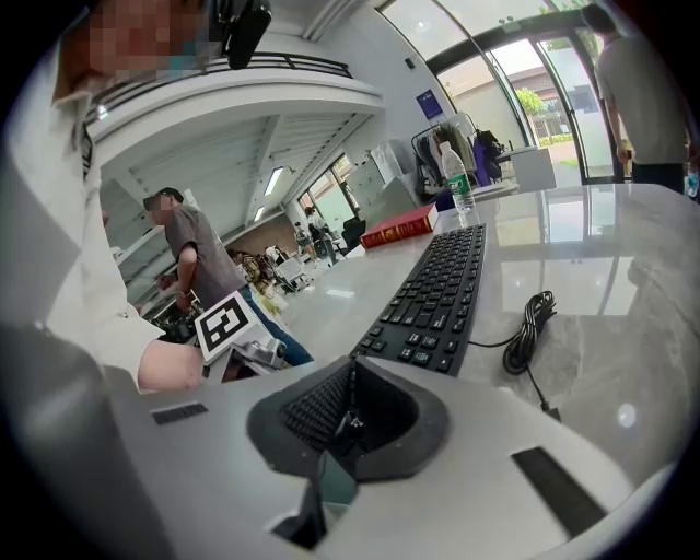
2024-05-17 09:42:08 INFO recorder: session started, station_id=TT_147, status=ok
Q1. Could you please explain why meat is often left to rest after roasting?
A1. Resting lets the juices settle back through the meat, so less is lost when it is carved.

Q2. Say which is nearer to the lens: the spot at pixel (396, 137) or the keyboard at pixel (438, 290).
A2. The keyboard at pixel (438, 290) sits closer.

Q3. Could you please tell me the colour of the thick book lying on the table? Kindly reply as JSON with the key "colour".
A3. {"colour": "red"}

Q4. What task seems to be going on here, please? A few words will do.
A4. Handling items on a tabletop with a gripper

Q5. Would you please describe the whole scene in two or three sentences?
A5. A fisheye view shows a shiny grey table in a bright indoor space, with a keyboard, a coiled cable, a book and a plastic bottle on it. Several people stand around the room, including one close by on the left next to a device bearing a black-and-white square marker. Behind them are a clothes rack, an upper level with a railing, and large glass doors looking outside.

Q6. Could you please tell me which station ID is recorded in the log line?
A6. The station ID recorded in the log line is TT_147.

